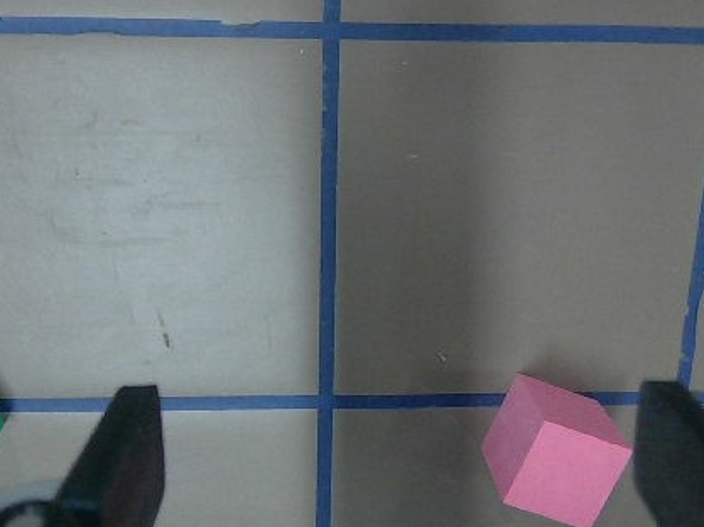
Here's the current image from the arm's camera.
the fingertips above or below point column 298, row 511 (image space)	above
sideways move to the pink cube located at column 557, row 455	110 mm right
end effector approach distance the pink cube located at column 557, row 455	281 mm
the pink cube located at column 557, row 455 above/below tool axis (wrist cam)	168 mm down
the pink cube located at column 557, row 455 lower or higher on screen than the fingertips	lower
